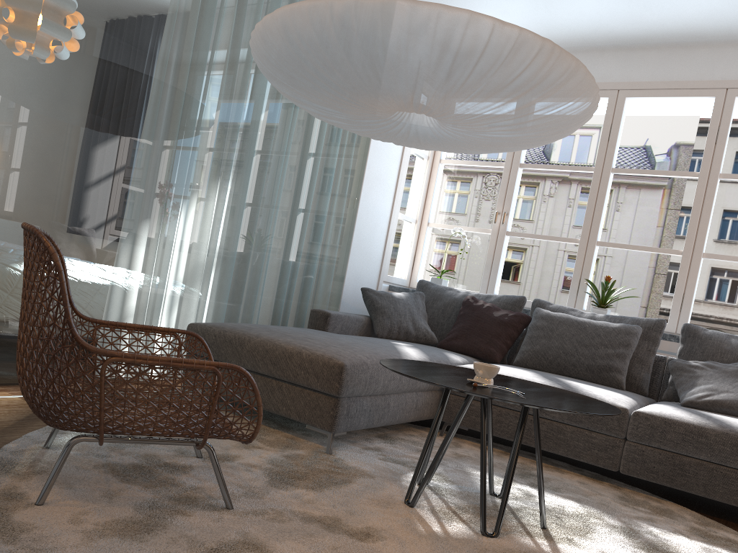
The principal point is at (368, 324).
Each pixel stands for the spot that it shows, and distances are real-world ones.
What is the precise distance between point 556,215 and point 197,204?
6110 cm

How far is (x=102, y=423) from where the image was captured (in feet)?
5.32

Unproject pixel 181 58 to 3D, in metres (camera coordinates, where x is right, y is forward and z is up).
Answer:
(-0.90, 3.07, 1.28)

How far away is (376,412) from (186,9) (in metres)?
2.11

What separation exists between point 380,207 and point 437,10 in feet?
9.14

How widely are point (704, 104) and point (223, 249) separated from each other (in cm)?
2796

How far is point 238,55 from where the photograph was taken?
132 inches

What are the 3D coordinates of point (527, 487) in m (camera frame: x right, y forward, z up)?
(0.68, 2.73, -0.70)

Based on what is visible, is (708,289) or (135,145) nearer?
(135,145)

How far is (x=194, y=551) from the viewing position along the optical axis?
1.55 meters

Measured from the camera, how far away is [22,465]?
6.20 feet

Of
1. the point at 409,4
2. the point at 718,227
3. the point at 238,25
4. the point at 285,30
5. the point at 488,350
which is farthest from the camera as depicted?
the point at 718,227

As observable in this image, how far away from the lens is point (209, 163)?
10.9 ft

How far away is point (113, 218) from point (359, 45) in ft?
4.74

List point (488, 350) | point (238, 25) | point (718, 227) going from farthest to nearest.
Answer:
1. point (718, 227)
2. point (488, 350)
3. point (238, 25)

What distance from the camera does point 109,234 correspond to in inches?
115

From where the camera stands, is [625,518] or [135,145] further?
[135,145]

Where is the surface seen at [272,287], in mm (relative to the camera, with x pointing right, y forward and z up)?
(-592, 3924, 226)

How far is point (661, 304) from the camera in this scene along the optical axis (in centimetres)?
5546

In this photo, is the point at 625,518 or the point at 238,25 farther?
the point at 238,25

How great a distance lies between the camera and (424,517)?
210 centimetres

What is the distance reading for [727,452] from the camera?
2.75 m

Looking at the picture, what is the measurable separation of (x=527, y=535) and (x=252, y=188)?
2423 millimetres
